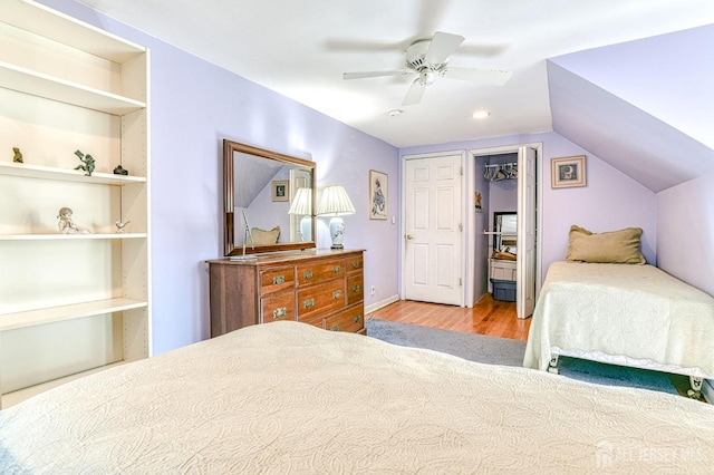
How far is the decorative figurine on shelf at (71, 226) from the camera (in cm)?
173.1
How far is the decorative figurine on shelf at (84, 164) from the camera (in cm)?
170.1
